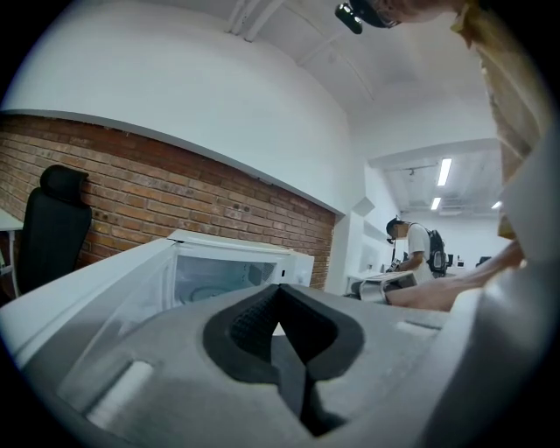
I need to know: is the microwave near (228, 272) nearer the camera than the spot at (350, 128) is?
yes

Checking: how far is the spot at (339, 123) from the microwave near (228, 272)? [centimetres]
Estimated: 205.4 centimetres.

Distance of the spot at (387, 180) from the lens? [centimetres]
The spot at (387, 180) sits about 288.6 centimetres away.

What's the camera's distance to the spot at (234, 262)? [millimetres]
Estimated at 592 millimetres.

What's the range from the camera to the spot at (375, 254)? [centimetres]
Estimated at 240.8 centimetres.

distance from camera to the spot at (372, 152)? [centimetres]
Around 133.5 centimetres.

